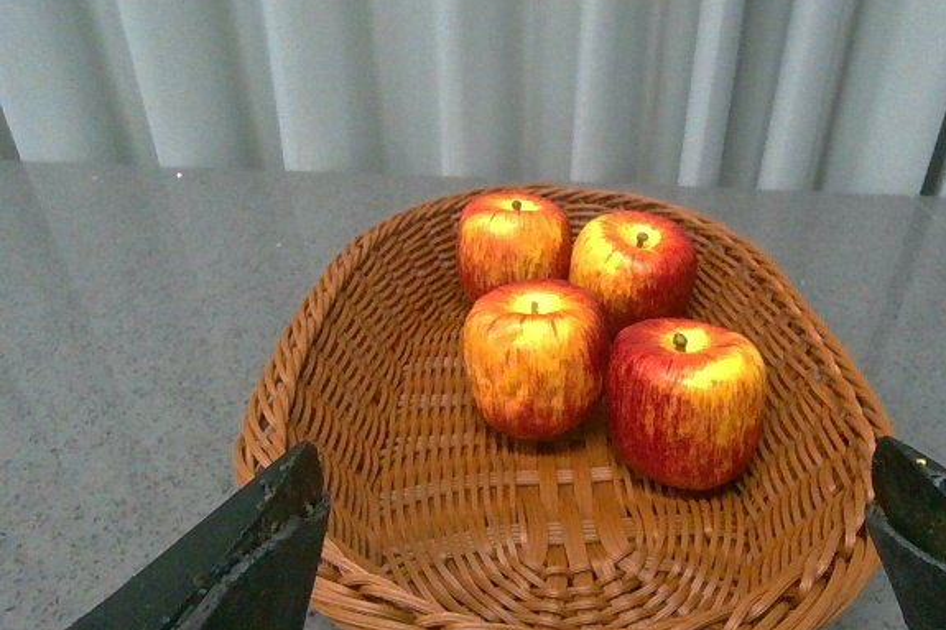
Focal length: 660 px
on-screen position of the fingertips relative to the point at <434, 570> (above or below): above
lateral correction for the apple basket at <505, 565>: left
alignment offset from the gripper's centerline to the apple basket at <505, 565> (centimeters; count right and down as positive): [-1.6, 13.4]
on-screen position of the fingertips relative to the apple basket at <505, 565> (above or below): above
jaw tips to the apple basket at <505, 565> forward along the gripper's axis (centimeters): 8.6
